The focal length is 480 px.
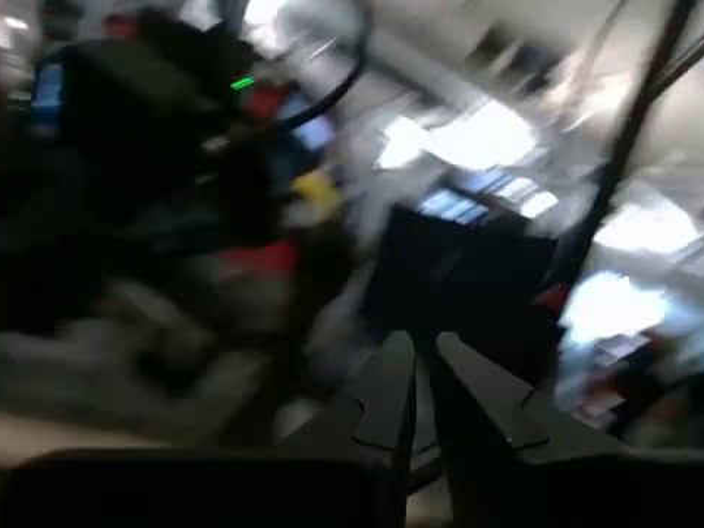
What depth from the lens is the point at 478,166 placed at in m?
3.707

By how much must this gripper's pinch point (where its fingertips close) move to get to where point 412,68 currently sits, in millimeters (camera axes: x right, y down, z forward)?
(454, -1528, 3530)

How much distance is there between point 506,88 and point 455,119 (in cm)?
46.0

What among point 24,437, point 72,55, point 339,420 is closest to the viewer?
point 339,420

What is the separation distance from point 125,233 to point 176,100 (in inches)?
2.41

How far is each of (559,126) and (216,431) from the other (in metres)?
3.725

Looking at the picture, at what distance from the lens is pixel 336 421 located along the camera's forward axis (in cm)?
6.4

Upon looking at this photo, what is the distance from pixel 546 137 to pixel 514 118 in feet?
0.973

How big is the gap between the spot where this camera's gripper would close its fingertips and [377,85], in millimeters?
3826

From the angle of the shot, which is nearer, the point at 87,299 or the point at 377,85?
the point at 87,299

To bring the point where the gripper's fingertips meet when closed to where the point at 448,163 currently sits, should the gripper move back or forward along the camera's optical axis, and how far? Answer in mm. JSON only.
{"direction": "forward", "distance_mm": 3617}

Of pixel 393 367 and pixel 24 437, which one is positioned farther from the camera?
pixel 24 437

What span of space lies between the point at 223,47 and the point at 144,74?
72 millimetres

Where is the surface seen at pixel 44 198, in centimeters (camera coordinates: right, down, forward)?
(-11.9, -2.5, 19.3)

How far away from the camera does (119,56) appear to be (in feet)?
0.676

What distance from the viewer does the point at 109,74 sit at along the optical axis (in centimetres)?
19.9

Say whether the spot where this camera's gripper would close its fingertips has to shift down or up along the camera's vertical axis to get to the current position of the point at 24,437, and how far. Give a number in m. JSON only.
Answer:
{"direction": "down", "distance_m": 0.199}

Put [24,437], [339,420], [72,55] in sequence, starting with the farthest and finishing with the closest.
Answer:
[24,437]
[72,55]
[339,420]

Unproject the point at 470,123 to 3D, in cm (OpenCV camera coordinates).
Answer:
(93.1, -110.2, 368.4)

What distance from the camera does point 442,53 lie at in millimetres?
3609

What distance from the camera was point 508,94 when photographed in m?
3.622

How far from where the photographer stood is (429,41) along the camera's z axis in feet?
11.800

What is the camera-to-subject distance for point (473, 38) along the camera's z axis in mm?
3543

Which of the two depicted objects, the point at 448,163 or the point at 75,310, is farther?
the point at 448,163

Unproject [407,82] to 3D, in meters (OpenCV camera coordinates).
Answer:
(0.429, -1.401, 3.660)

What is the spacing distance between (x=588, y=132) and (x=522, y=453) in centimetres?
406.8

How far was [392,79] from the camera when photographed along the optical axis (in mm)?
3664
